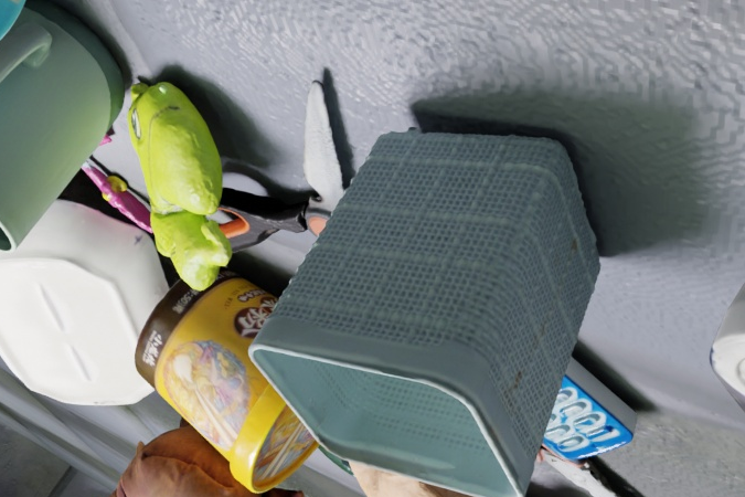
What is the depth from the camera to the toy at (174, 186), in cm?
50.8
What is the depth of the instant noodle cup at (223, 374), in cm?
66.0
